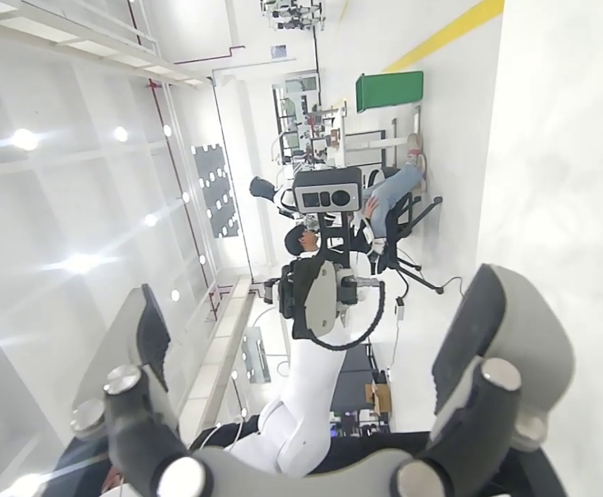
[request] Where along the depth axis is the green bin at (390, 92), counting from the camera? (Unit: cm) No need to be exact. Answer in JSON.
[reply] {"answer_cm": 238}
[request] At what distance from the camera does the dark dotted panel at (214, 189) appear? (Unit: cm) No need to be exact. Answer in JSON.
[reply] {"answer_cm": 722}
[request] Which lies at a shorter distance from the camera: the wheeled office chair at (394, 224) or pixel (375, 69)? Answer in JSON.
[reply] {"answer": "wheeled office chair at (394, 224)"}
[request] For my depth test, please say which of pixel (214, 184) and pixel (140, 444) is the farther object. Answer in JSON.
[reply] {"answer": "pixel (214, 184)"}
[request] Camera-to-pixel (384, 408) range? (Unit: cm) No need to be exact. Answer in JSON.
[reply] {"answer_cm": 380}
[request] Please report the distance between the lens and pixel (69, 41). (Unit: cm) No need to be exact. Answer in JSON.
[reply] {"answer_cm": 447}
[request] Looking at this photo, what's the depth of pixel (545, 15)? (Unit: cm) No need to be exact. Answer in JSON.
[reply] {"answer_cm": 33}
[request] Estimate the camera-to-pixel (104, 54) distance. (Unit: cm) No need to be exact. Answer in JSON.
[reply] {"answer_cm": 515}
